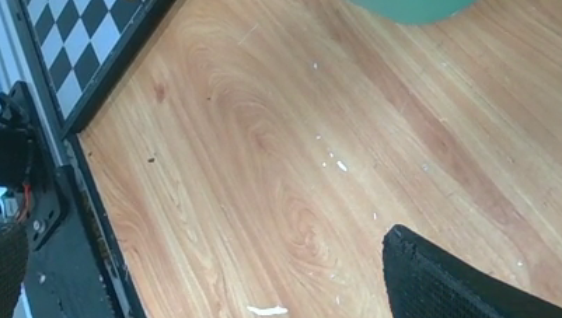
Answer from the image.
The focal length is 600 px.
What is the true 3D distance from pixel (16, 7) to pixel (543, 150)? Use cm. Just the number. 63.8
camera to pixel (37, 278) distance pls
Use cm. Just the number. 58.3
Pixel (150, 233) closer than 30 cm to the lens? no
